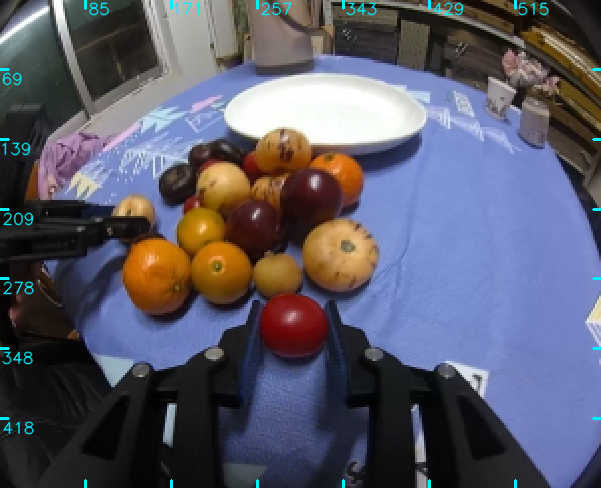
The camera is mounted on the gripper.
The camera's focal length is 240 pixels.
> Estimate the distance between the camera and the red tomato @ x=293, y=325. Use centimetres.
approx. 10.0 cm
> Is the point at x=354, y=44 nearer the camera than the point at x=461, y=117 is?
no
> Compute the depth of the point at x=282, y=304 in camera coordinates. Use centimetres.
approx. 10.6 cm
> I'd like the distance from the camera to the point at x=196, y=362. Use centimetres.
approx. 6.7 cm
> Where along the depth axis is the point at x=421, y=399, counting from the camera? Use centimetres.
approx. 6.1 cm
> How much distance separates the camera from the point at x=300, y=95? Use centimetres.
approx. 34.0 cm
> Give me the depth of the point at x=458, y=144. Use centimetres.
approx. 25.7 cm
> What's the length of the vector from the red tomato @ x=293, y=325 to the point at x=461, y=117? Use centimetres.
approx. 44.6 cm
